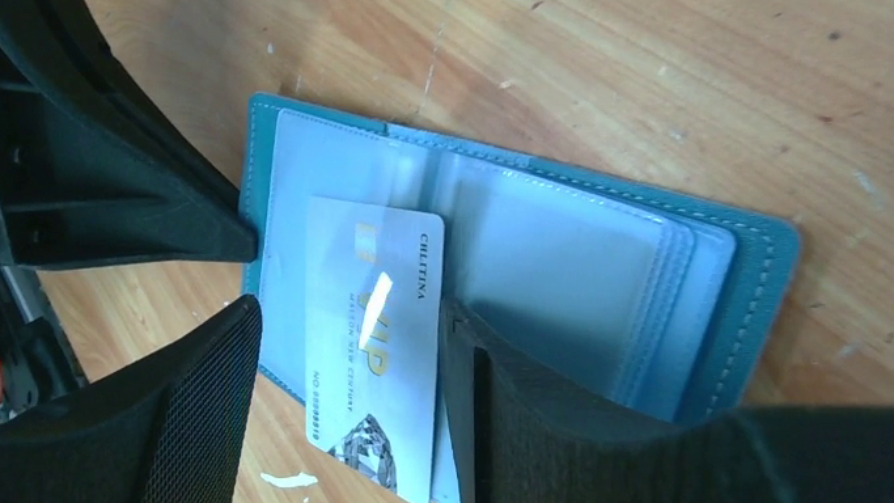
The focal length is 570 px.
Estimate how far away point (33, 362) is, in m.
0.379
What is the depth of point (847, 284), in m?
0.103
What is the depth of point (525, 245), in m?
0.136
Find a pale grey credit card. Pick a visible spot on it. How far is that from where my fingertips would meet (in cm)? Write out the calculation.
Where the fingertips would meet: at (350, 311), depth ≈ 14.9 cm
Pale grey credit card: at (372, 245), depth ≈ 16.4 cm
Forward = object depth - fingertip depth = 16.4 - 14.9 = 1.5 cm
Right of the fingertips ≈ 0.6 cm
Down from the fingertips ≈ -1.7 cm
Distance = √(forward² + right² + down²) = √(1.5² + 0.6² + (-1.7)²) = 2.3 cm
